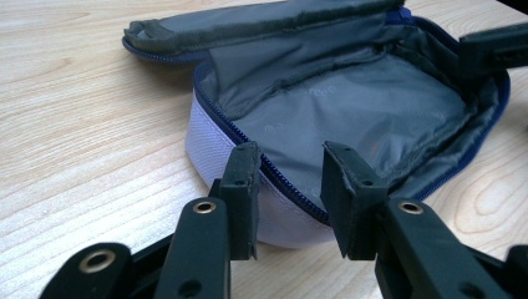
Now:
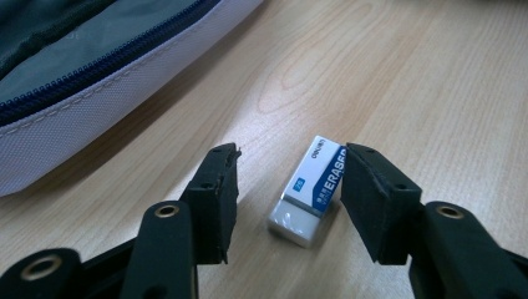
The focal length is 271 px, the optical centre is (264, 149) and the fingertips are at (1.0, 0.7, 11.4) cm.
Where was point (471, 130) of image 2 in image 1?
out of view
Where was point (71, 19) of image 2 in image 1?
[305, 75]
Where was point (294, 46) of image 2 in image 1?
[482, 172]
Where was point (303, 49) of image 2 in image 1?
[491, 178]
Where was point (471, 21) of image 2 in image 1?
out of view
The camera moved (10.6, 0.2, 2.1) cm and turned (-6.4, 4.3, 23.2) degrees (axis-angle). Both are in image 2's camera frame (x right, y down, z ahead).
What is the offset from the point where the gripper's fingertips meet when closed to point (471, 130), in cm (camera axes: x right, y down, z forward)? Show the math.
In image 1: out of view, so can't triangulate
Depth ≈ 13.2 cm
Right of the camera = (x − centre x) × depth / focal length = (471 − 264) × 13.2 / 271 = 10.1 cm
Down from the camera = (y − centre y) × depth / focal length = (130 − 149) × 13.2 / 271 = -0.9 cm
Offset = (right, down, depth) − fingertips = (10.1, -0.9, 13.2) − (1.0, 0.7, 11.4) = (9.1, -1.6, 1.8) cm
Would the fingertips close on that exact spot? no
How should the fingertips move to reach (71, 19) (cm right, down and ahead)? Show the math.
In image 1: (305, 75)
Lens distortion: small
Corrected for the turn = (305, 75) rotated by (6.4, -4.3, -23.2) degrees = (246, 36)
Parallax in x = 246 − 71 = 175 px
Pixels from centre = 246 − 264 = -18 px
Depth = (focal length × move right − pixels from centre × move ahead) / parallax = (271 × 10.6 − (-18) × 2.1) / 175 = (2872.6 − (-37.8)) / 175 = 2910.4 / 175 = 16.6 cm
Right of the camera ≈ -11.9 cm
Down from the camera ≈ -8.1 cm
Offset = (right, down, depth) − fingertips = (-11.9, -8.1, 16.6) − (1.0, 0.7, 11.4) = (-12.9, -8.8, 5.2) cm
Would the fingertips close on that exact spot? no
